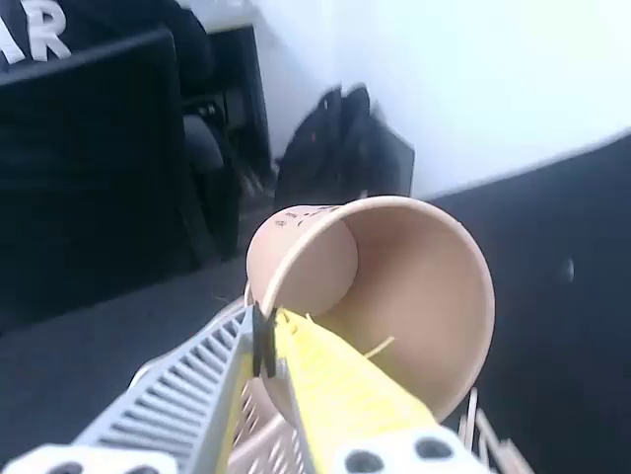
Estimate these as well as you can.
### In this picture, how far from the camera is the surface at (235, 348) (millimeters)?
106 mm

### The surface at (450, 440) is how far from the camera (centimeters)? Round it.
8 cm

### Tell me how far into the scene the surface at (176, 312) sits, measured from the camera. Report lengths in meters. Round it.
0.51 m

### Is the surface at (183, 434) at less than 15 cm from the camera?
yep

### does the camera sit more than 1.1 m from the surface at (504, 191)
nope

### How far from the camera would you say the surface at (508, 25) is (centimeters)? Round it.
75 cm

